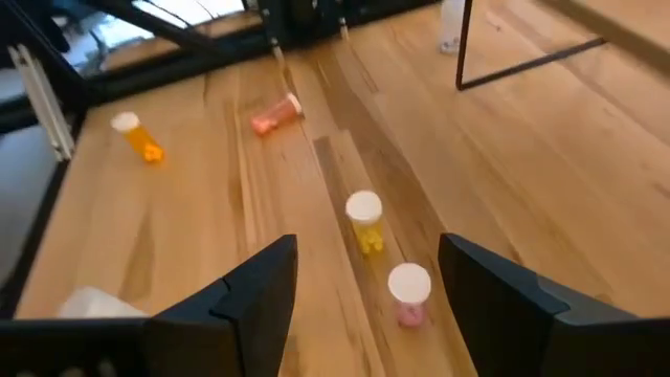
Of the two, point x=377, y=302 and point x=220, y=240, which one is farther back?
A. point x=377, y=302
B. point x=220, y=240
B
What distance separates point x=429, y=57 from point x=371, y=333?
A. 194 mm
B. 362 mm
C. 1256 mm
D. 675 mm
B
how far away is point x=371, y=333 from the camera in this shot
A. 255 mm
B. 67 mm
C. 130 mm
A
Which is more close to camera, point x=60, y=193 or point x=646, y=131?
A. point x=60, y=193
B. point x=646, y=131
B
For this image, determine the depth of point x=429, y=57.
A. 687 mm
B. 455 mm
B
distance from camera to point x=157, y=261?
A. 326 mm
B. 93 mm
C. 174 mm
A
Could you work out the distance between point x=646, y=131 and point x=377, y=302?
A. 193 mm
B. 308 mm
B
